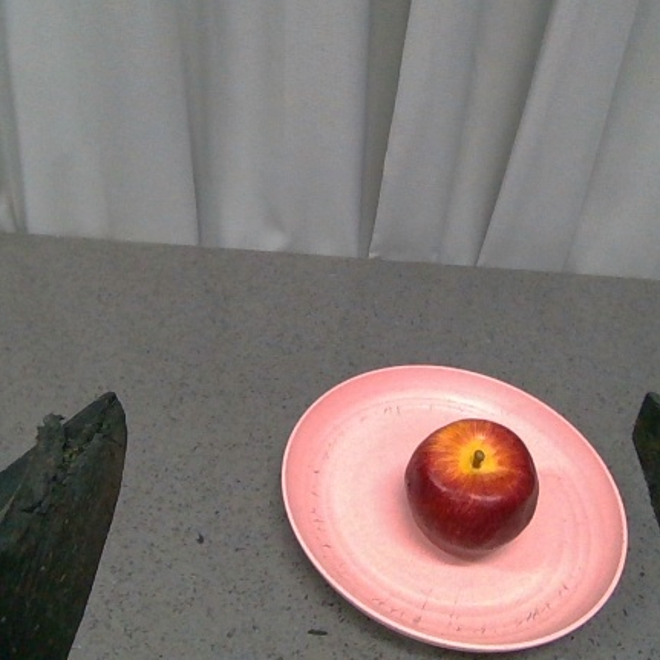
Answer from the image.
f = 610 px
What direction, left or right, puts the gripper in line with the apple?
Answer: right
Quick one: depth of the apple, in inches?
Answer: about 13.9 inches
